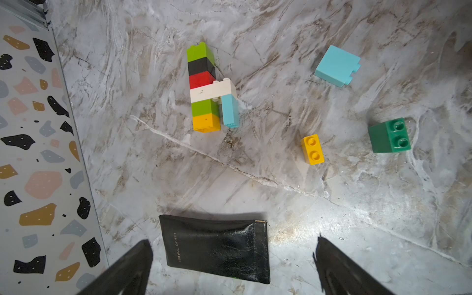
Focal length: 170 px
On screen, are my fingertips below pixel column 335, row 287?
No
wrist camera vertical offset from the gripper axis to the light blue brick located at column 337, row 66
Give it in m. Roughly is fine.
Up by 0.09 meters
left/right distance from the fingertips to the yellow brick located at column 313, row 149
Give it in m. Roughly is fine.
Right by 0.09 meters
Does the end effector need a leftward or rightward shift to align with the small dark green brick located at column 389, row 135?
Right
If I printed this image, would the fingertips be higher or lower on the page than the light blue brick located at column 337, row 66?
Lower
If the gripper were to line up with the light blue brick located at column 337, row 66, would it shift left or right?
Right
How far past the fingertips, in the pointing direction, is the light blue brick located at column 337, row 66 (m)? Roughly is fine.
Approximately 0.17 meters
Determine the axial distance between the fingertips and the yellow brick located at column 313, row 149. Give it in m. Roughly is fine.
Approximately 0.11 meters
